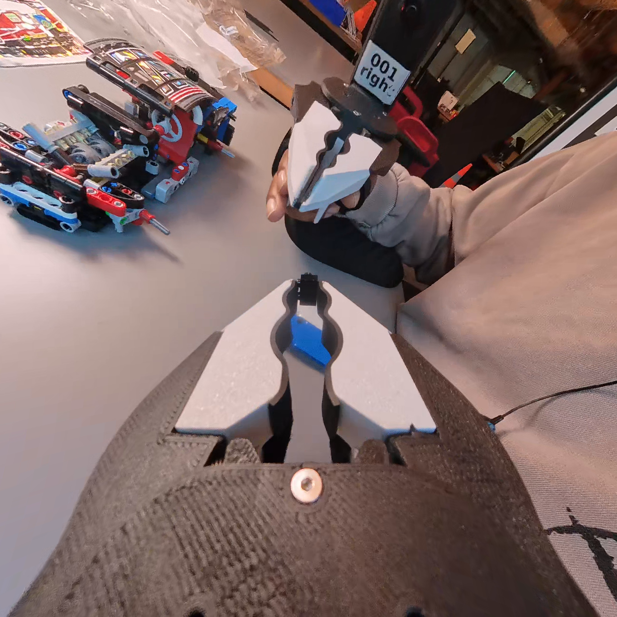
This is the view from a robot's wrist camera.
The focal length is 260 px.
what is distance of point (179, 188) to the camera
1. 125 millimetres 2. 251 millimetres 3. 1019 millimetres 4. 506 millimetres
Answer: 2
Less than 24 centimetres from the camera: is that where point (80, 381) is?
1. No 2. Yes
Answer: 2
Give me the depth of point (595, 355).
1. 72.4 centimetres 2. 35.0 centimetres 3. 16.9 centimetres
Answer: 3
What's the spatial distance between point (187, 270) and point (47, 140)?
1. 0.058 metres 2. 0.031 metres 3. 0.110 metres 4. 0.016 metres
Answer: 3
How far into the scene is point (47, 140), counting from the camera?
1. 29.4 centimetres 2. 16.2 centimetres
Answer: 2
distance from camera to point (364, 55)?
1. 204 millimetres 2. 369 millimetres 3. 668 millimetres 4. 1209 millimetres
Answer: 1
